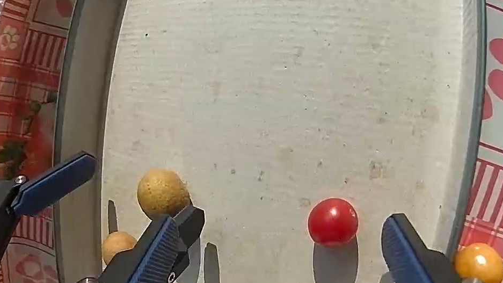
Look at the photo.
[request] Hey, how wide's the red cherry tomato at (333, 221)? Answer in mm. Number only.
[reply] 20
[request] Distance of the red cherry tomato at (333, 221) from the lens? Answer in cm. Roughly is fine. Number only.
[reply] 12
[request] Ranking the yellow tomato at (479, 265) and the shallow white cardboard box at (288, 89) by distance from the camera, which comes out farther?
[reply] shallow white cardboard box
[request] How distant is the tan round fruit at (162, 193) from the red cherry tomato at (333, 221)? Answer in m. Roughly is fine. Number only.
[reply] 0.08
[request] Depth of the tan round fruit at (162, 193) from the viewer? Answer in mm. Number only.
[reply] 143
